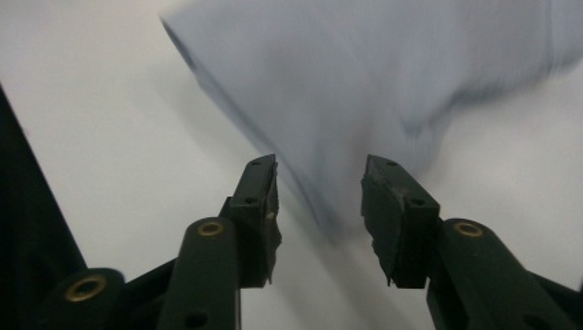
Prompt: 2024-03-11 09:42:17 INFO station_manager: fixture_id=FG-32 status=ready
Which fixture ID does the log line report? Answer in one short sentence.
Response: The fixture ID reported is FG-32.

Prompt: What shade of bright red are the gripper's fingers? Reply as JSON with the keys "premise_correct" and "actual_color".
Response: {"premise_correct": false, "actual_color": "black"}

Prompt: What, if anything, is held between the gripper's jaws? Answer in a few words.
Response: Nothing, the jaws are open

Prompt: Work out how far the spot at pixel (245, 198) is from the camera's viewpoint.
Response: Estimated at 7.8 cm.

Prompt: Could you estimate how far the spot at pixel (440, 139) is from the camera?
Response: Around 16.6 cm.

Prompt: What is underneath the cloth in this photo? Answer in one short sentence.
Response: A plain white surface is underneath the cloth.

